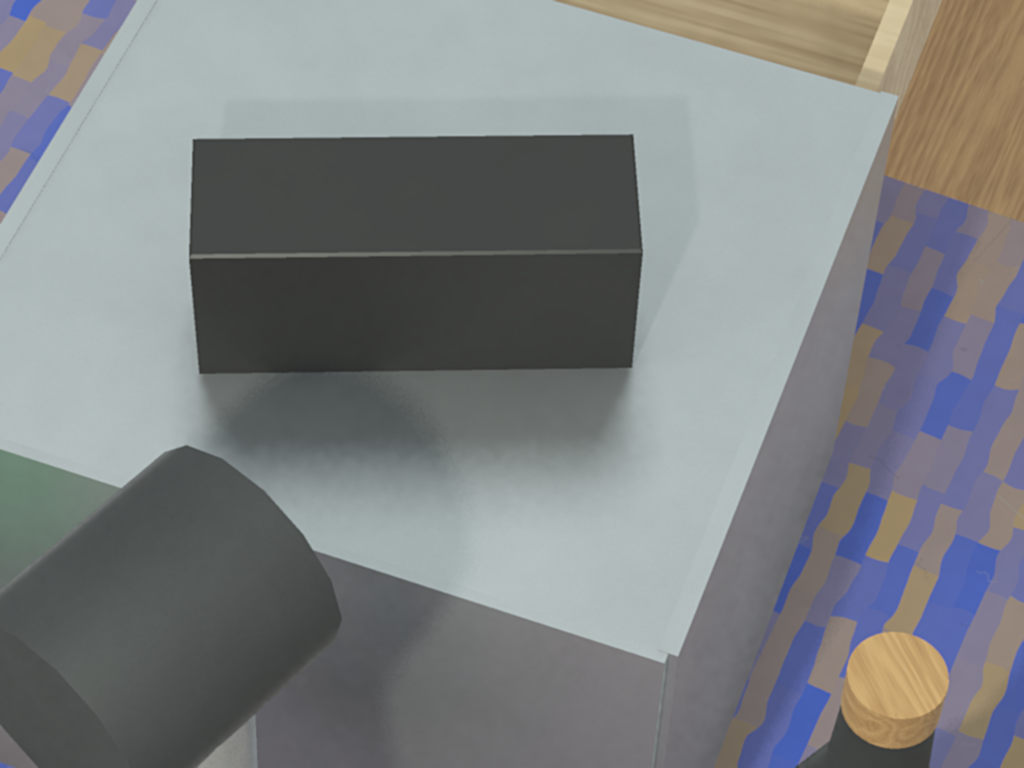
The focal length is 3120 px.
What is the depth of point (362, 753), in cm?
105.4
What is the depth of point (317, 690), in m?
1.032
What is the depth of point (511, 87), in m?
1.084
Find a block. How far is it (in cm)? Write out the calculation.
Location: (414, 253)
Opposite edges: (189, 256), (642, 251)
Apparent size = sqrt((642 - 189)**2 + (256 - 251)**2) = 453 px
Actual size ~ 13.9 cm
Distance from the camera = focal length * actual size / apparent size = 3120 * 13.9 / 453 = 95.7 cm
